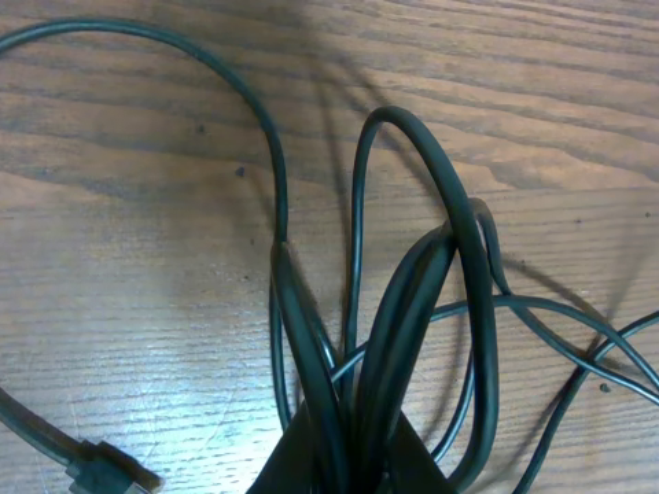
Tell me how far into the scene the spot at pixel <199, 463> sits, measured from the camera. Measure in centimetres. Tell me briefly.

About 19 cm from the camera.

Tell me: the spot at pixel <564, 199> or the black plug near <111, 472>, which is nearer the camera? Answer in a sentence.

The closer one is the black plug near <111, 472>.

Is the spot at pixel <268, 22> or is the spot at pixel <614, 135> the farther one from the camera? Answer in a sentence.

The spot at pixel <614, 135> is the more distant one.

